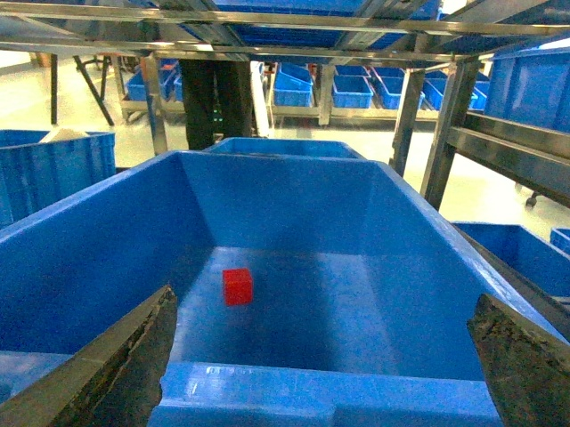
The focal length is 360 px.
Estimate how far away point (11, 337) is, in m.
0.25
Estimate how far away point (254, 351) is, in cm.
40.7
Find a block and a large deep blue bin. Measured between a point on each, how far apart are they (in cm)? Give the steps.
Block: at (238, 282), depth ≈ 46.7 cm
Large deep blue bin: at (351, 337), depth ≈ 43.5 cm
Difference across the image ≈ 15.5 cm
Depth difference = 46.7 − 43.5 = 3.2 cm
Straight-line distance = √(difference across the image² + depth difference²) = √(15.5² + 3.2²) = 15.8 cm
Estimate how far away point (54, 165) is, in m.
0.76
